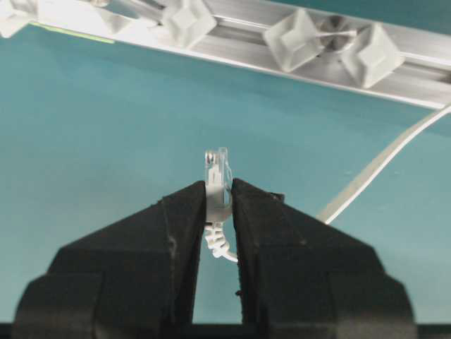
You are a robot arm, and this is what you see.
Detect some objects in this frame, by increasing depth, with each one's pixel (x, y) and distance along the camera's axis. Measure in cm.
1. white plastic clip: [218, 173]; 13.8 cm
2. white plastic clip: [373, 56]; 18.6 cm
3. metal rail: [423, 79]; 19.1 cm
4. white plastic clip: [294, 41]; 19.2 cm
5. white plastic clip: [188, 22]; 20.0 cm

